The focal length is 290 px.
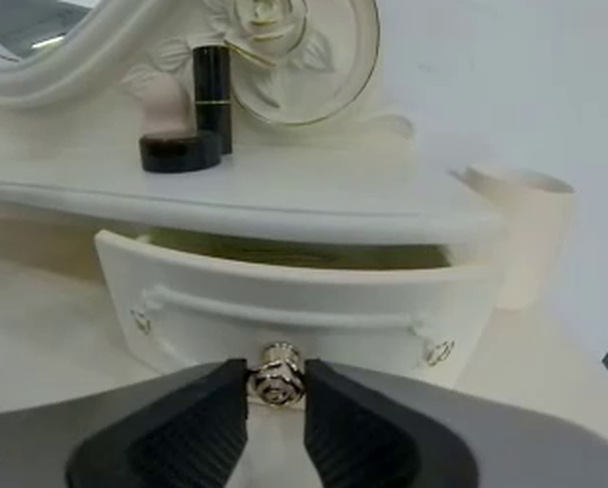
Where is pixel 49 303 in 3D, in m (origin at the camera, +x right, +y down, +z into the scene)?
(-0.194, 0.050, 0.178)

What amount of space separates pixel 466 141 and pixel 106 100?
328 mm

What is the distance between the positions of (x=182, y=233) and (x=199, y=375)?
6.9 cm

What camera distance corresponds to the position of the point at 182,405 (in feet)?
0.245

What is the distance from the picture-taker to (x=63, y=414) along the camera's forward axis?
2.29 inches

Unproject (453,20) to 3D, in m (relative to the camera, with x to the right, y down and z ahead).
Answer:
(0.124, -0.175, 0.186)

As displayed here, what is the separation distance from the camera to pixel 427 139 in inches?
9.05

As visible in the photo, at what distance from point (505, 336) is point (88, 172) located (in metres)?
0.290

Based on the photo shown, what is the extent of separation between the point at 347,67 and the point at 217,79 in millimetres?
98

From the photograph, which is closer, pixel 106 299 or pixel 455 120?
pixel 106 299

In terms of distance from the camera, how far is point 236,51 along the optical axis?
18.1 centimetres

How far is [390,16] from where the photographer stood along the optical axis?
0.185 metres

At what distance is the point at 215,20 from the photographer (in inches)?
7.19

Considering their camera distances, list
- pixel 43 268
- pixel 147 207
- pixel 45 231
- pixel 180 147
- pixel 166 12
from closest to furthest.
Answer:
pixel 147 207 < pixel 180 147 < pixel 166 12 < pixel 43 268 < pixel 45 231

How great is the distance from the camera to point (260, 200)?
12.0 cm

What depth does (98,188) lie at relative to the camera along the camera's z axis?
12.6 cm

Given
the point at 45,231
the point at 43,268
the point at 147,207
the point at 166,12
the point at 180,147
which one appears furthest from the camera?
the point at 45,231

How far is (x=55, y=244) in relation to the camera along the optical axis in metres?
0.242

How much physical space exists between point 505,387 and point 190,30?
326 millimetres

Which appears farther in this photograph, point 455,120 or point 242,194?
point 455,120

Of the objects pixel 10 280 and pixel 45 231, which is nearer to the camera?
pixel 10 280

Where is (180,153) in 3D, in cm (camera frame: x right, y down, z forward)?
(-7.0, -5.1, 15.1)

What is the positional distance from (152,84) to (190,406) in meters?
0.203
